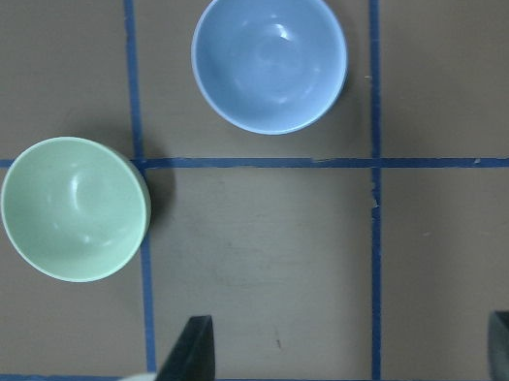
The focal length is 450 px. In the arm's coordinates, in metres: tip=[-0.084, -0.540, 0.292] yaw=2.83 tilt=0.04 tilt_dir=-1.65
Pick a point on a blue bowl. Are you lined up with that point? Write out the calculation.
Blue bowl: pixel (270, 47)
Where the gripper would land: (330, 198)
Gap right in the picture ≈ -0.055 m
Gap up in the picture ≈ 0.151 m
Picture right, in the arm's axes = (cos(yaw), sin(yaw)) = (cos(2.83), sin(2.83)) = (-0.952, 0.307)
Picture up, in the arm's axes = (-sin(yaw), cos(yaw)) = (-0.307, -0.952)
Move = gap right × picture right + gap up × picture up = -0.055 × (-0.952, 0.307) + 0.151 × (-0.307, -0.952) = (0.006, -0.161) m
Target = tip + move = (-0.084, -0.540) + (0.006, -0.161) = (-0.078, -0.701) m
Distance to move = √(0.006² + (-0.161)²) = 0.161 m
Lined up (within 0.02 m)? 0.161 ≥ 0.02, so no
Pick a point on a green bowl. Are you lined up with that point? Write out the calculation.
Green bowl: pixel (76, 202)
Where the gripper would land: (330, 198)
Gap right in the picture ≈ -0.259 m
Gap up in the picture ≈ 0.003 m
Picture right, in the arm's axes = (cos(yaw), sin(yaw)) = (cos(2.83), sin(2.83)) = (-0.952, 0.307)
Picture up, in the arm's axes = (-sin(yaw), cos(yaw)) = (-0.307, -0.952)
Move = gap right × picture right + gap up × picture up = -0.259 × (-0.952, 0.307) + 0.003 × (-0.307, -0.952) = (0.246, -0.082) m
Target = tip + move = (-0.084, -0.540) + (0.246, -0.082) = (0.162, -0.622) m
Distance to move = √(0.246² + (-0.082)²) = 0.259 m
Lined up (within 0.02 m)? 0.259 ≥ 0.02, so no
